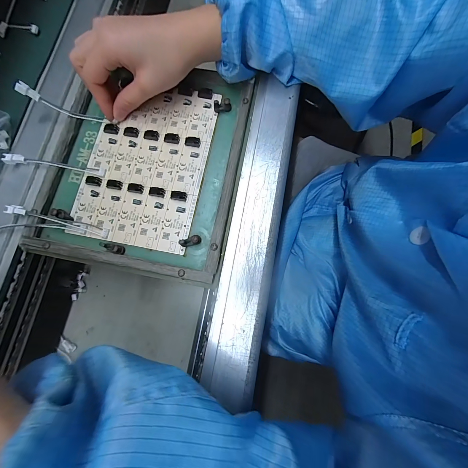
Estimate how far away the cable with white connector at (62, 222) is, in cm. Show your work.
Opposite edges: (4, 209), (107, 235)
Actual size ~ 10.8 cm
Size in pixels = sqrt((107 - 4)**2 + (235 - 209)**2) = 106 px
Focal length ~ 230 px
Depth = focal length * actual size / size in pixels = 230 * 10.8 / 106 = 23.4 cm
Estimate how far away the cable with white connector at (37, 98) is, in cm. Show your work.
Opposite edges: (16, 82), (106, 122)
Actual size ~ 10.9 cm
Size in pixels = sqrt((106 - 16)**2 + (122 - 82)**2) = 98 px
Depth = focal length * actual size / size in pixels = 230 * 10.9 / 98 = 25.6 cm
